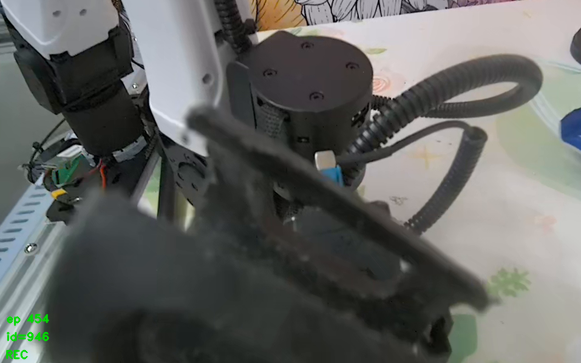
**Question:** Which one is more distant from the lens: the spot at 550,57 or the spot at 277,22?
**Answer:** the spot at 277,22

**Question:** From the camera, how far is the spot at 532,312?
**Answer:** 250 mm

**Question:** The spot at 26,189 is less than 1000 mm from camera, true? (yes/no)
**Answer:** yes

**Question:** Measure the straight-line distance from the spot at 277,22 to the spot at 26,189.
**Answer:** 415 mm

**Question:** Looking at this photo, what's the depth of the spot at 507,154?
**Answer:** 353 mm

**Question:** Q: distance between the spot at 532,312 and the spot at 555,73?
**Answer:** 301 mm

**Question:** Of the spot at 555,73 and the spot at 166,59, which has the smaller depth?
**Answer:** the spot at 166,59

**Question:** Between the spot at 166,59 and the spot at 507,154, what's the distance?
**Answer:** 295 mm

